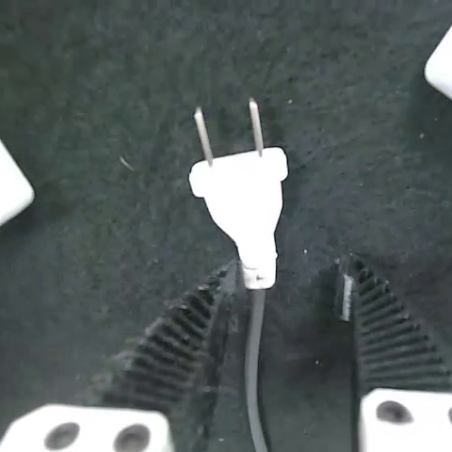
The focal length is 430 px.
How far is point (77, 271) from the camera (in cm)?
12.6
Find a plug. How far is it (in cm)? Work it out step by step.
Position in the image: (239, 185)
Edges: (192, 189), (282, 196)
Span in pixels = sqrt((282 - 192)**2 + (196 - 189)**2) = 90 px
Real span ~ 2.3 cm
Depth = focal length * real span / span in pixels = 430 * 2.3 / 90 = 11.0 cm
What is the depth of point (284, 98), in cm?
10.7
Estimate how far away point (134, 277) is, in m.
0.127
